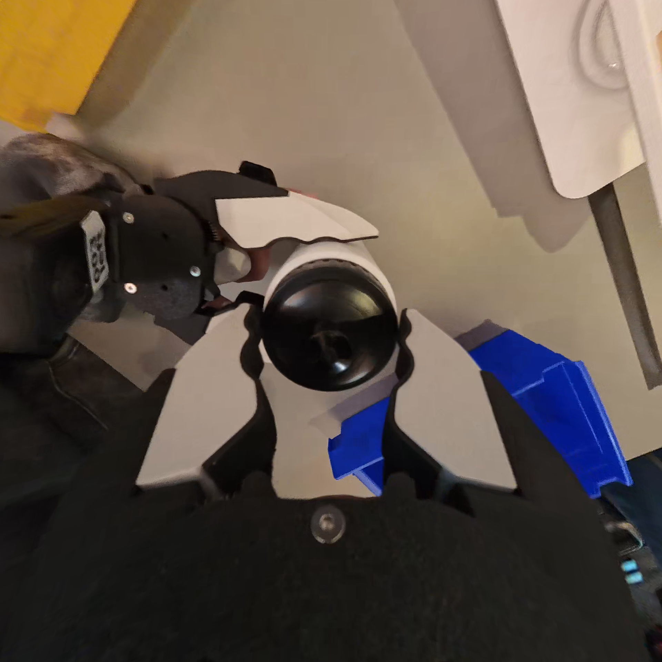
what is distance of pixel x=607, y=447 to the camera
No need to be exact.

0.32 m

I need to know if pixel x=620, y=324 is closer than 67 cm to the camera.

yes

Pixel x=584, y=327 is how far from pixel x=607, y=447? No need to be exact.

0.14 m

